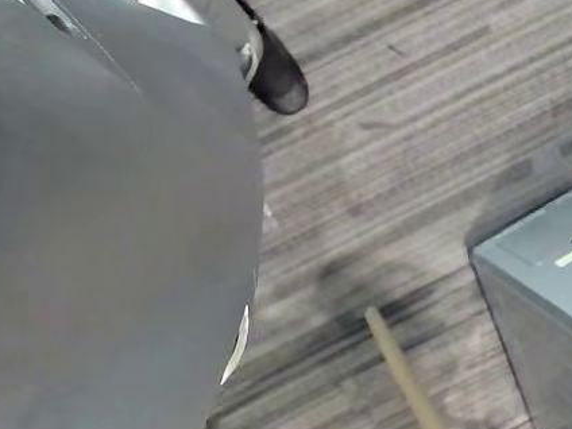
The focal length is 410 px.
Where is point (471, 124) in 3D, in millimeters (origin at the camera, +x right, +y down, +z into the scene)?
(291, -141, 625)

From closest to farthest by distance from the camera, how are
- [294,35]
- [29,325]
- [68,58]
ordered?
1. [29,325]
2. [68,58]
3. [294,35]

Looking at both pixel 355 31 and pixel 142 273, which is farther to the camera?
pixel 355 31

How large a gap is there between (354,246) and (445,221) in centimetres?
16.3

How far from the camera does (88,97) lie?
10.7 cm

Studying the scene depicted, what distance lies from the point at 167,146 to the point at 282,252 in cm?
56.3

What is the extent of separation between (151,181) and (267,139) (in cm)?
50.3

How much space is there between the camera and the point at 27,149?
0.085m

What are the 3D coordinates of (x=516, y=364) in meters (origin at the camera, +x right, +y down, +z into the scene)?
(0.424, 0.275, 0.749)

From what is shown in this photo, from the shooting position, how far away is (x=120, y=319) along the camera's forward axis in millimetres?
98

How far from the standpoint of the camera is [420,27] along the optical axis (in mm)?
575

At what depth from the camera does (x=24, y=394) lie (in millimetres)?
78

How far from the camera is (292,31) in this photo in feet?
1.820

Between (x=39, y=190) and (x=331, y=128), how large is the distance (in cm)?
55.2

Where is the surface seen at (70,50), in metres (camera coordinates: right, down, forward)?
(-0.059, -0.045, 0.113)

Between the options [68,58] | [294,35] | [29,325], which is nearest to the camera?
[29,325]

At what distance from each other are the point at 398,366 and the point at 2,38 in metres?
0.643

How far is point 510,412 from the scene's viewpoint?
85.0cm

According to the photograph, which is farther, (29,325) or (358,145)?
(358,145)

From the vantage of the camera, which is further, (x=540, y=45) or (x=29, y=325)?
(x=540, y=45)

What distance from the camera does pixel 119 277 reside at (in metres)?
0.099

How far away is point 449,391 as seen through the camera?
0.816 metres

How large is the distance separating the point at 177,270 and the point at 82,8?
91 millimetres
